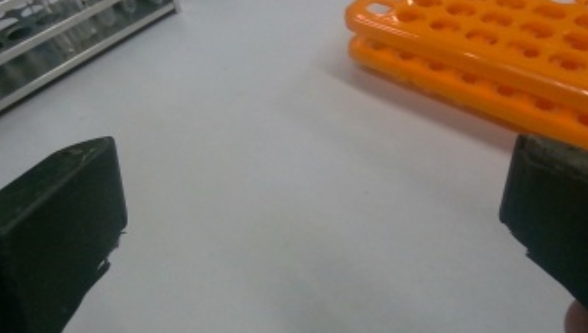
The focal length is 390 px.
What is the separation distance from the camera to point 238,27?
34.1 cm

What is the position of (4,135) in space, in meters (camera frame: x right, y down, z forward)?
(-0.212, -0.023, 0.274)

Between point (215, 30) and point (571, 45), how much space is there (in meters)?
0.264

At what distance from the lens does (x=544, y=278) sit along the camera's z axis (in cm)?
17.9

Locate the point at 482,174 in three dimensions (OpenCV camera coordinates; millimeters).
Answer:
(106, 4, 219)

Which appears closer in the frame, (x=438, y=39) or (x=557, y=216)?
(x=557, y=216)

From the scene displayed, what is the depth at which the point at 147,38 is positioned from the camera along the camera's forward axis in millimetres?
341

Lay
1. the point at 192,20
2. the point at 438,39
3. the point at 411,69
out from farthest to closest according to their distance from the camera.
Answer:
the point at 192,20, the point at 411,69, the point at 438,39

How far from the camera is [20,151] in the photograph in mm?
262

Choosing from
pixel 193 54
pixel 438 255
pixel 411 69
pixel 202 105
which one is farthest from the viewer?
pixel 193 54

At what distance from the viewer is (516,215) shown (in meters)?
0.083

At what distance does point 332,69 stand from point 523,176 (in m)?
0.225

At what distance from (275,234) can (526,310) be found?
119 mm

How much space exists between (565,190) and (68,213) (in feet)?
0.293

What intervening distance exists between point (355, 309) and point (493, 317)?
5.9 cm

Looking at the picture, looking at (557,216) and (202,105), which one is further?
(202,105)

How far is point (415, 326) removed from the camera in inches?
6.73

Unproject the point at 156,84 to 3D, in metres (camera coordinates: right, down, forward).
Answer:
(-0.108, -0.065, 0.298)

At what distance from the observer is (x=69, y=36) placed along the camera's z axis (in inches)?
12.04

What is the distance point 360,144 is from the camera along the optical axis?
24.1 centimetres

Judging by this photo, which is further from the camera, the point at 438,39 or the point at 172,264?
the point at 438,39

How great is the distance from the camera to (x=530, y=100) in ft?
0.719

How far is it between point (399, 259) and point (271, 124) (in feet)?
0.394
